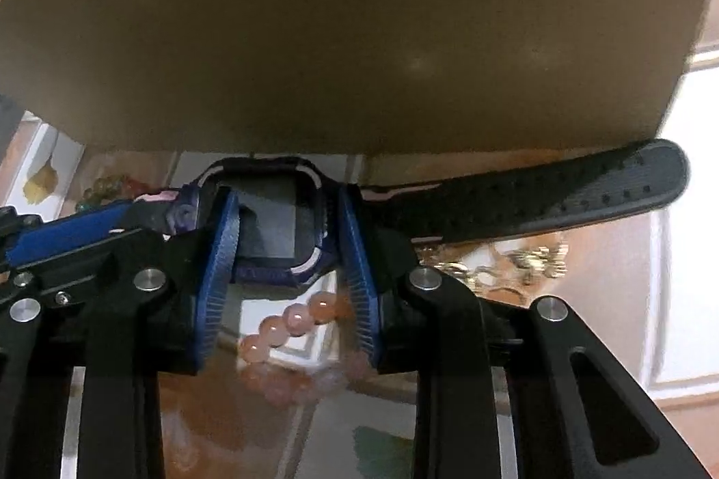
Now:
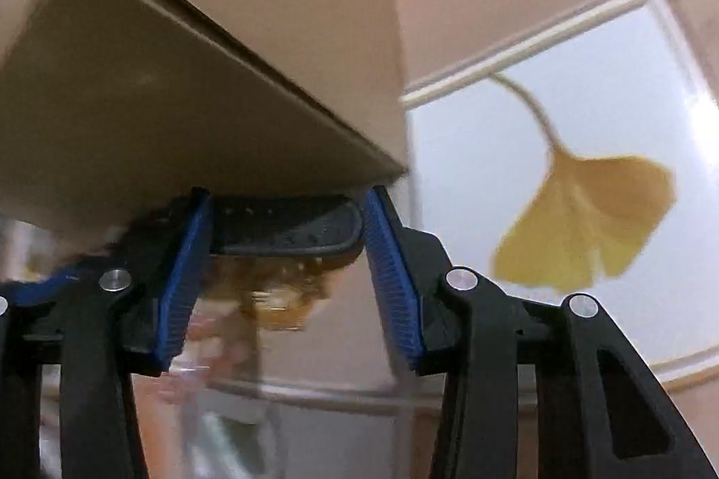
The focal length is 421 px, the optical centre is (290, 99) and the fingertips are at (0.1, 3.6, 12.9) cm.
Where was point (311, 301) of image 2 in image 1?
[545, 278]
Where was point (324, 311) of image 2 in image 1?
[556, 288]
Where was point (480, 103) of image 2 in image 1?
[716, 88]
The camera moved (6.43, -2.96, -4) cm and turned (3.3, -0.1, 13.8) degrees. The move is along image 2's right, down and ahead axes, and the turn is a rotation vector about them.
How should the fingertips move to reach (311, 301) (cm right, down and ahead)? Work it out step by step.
Match in image 1: (545, 278)
Lens distortion: too large to triangulate
Estimated depth ~ 12.1 cm
Right of the camera ~ 0.6 cm
Down from the camera ~ 6.3 cm
From the fingertips = (right, down, depth) - fingertips = (0.6, 6.3, 12.1) - (0.1, 3.6, 12.9) = (0.5, 2.7, -0.8) cm
Would closing now pinch that exact spot? no
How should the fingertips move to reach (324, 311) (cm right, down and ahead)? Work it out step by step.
Match in image 1: (556, 288)
Lens distortion: too large to triangulate
Estimated depth ~ 11.7 cm
Right of the camera ~ 1.0 cm
Down from the camera ~ 6.5 cm
From the fingertips = (right, down, depth) - fingertips = (1.0, 6.5, 11.7) - (0.1, 3.6, 12.9) = (0.9, 2.9, -1.2) cm
Would closing now pinch that exact spot? no
